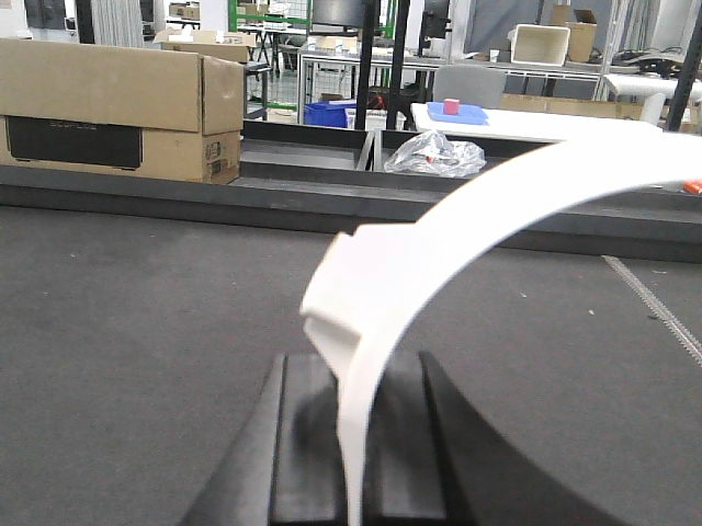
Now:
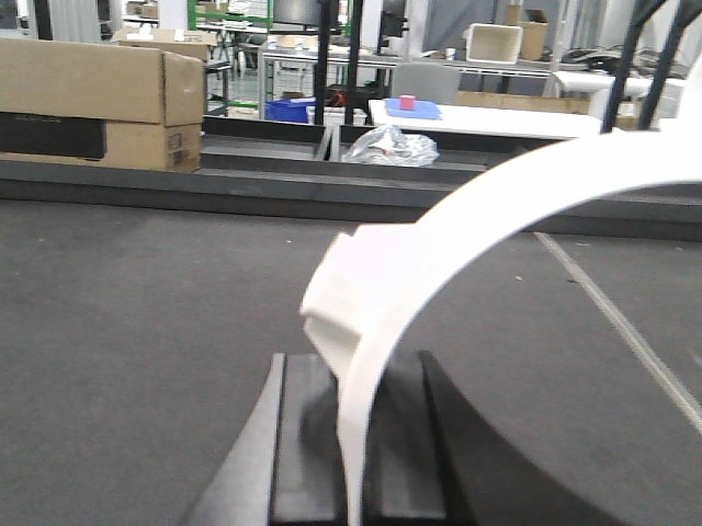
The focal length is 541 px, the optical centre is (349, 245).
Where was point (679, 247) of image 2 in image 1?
out of view
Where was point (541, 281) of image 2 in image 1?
[614, 314]
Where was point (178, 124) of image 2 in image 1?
[216, 132]
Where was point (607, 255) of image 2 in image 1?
[686, 285]
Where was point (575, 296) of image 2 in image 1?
[655, 334]
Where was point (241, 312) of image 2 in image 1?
[282, 344]
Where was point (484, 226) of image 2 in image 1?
moved
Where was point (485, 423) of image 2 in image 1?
on the gripper
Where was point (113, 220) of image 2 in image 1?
[148, 234]
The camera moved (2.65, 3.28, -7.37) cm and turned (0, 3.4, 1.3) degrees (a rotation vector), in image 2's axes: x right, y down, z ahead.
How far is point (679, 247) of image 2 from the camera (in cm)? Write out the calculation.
In image 1: out of view, so can't triangulate
Depth by eye ≈ 103.4 cm
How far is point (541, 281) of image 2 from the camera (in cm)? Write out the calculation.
In image 1: (614, 314)
Lens distortion: small
Corrected for the turn = (614, 314) rotated by (0, -3.4, -1.3) degrees = (577, 307)
Disparity in x = 577 - 541 = 36 px
Pixels from centre = 577 - 349 = 228 px
Depth = (focal length * move right - pixels from centre * move ahead) / disparity = (541 * 2.65 - 228 * (-7.37)) / 36 = (1433.65 - (-1680.36)) / 36 = 3114.01 / 36 = 86.5 cm
